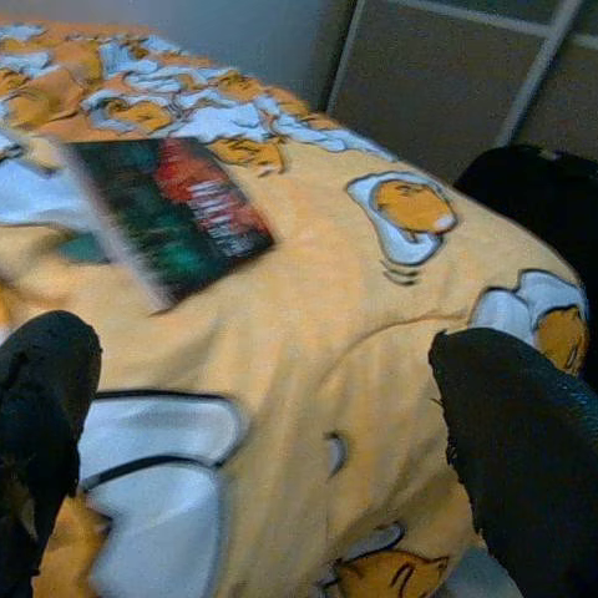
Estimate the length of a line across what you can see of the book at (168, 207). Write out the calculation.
Physical size: about 13.2 cm
Endpoints: (128, 140), (212, 280)
Size in pixels = sqrt((212 - 128)^2 + (280 - 140)^2) = 163 px
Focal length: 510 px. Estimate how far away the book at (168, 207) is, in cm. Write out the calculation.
Distance = focal length * physical size / size in pixels = 510 * 13.2 / 163 = 41.3 cm
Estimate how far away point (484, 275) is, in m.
0.557
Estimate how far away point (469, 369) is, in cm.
8.9
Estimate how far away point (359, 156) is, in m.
0.766
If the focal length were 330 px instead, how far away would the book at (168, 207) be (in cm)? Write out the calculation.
Distance = focal length * physical size / size in pixels = 330 * 13.2 / 163 = 26.7 cm
